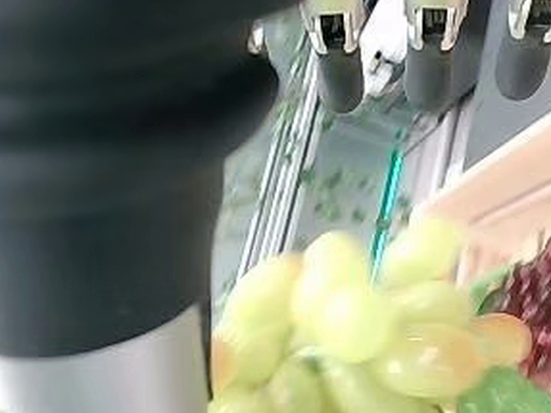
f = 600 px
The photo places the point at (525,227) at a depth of 18.7 inches.
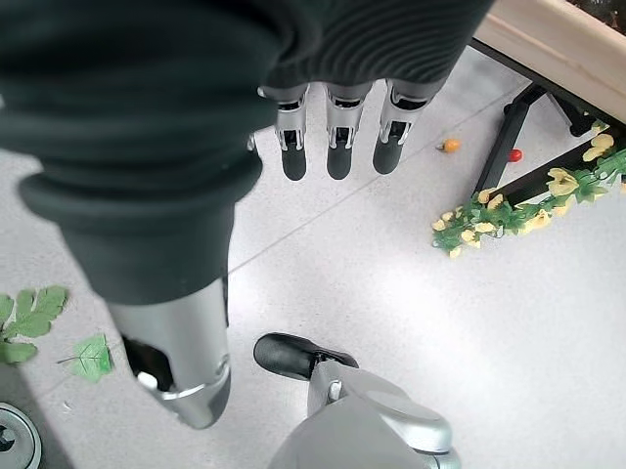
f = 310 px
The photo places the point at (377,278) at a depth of 23.1 inches.
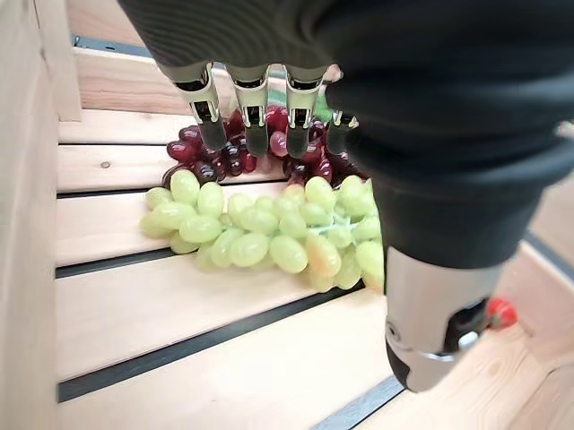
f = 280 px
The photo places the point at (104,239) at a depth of 9.1 inches.
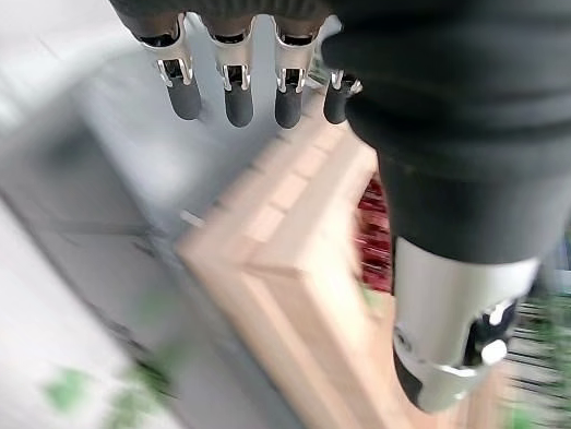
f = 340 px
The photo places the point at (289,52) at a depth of 5.8 inches.
